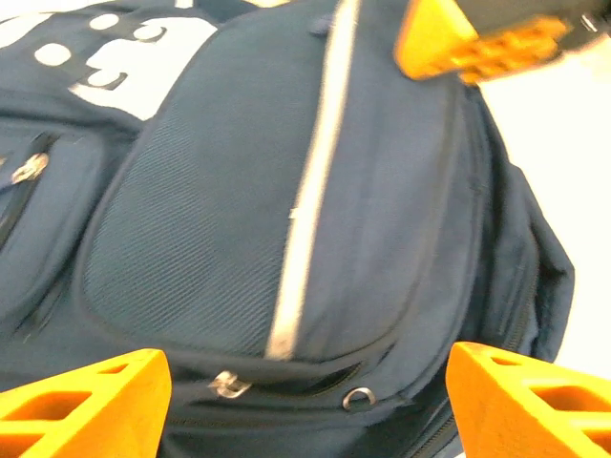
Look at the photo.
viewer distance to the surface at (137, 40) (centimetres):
26.5
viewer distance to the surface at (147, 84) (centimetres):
23.9
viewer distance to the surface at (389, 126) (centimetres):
16.7
